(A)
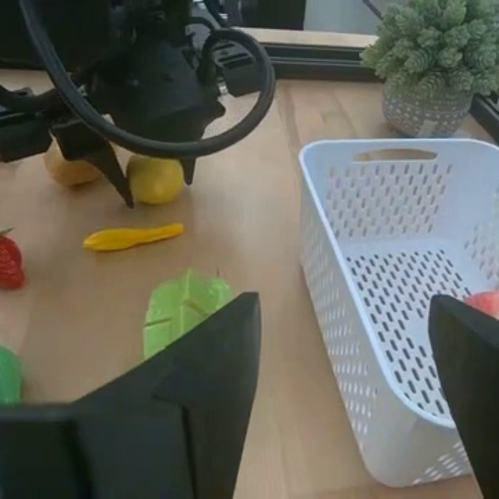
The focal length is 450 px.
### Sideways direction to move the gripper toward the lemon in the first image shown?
left

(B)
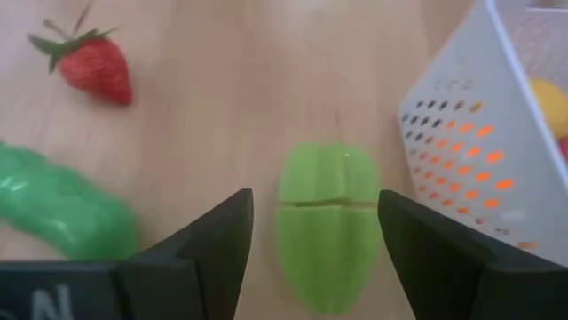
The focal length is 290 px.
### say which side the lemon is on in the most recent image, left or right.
right

